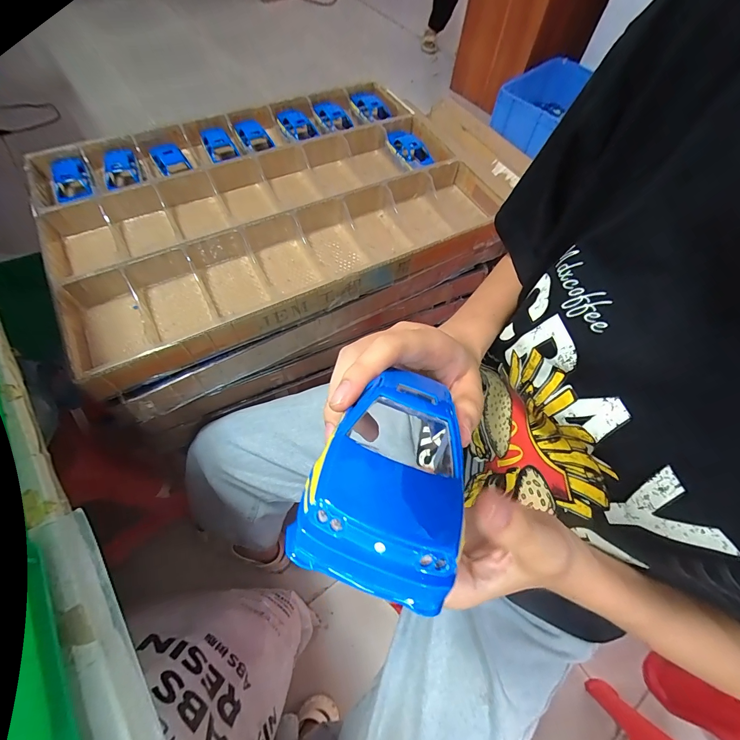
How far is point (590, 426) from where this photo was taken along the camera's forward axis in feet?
0.723

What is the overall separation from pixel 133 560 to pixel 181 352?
0.622 metres

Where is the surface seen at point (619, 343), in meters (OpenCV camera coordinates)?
(0.144, -0.015, 0.205)

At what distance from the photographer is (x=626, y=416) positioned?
0.203m

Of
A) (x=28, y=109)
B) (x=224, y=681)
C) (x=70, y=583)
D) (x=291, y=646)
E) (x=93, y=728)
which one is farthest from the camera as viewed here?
(x=28, y=109)

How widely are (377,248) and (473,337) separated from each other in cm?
34.8

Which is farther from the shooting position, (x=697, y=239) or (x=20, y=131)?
(x=20, y=131)

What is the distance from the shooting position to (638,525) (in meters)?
0.204

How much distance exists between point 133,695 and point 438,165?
731 millimetres

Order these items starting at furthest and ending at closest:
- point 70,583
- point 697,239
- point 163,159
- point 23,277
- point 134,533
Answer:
point 23,277
point 134,533
point 163,159
point 70,583
point 697,239

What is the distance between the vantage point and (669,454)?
0.613 ft

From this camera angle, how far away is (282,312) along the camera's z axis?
46.4cm

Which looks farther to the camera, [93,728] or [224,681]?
[224,681]

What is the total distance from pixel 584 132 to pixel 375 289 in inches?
12.93

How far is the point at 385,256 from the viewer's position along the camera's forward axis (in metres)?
0.564

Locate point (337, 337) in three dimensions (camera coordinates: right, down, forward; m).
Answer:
(-0.053, -0.053, 0.572)

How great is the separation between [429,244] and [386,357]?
412 millimetres

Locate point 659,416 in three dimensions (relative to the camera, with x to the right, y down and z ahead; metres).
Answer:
(0.156, 0.025, 0.190)

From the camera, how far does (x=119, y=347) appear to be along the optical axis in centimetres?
46.5

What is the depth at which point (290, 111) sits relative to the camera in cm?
66.6

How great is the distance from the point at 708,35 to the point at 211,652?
31.35 inches

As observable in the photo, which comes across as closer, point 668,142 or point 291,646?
point 668,142

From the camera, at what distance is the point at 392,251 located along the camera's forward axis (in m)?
0.568
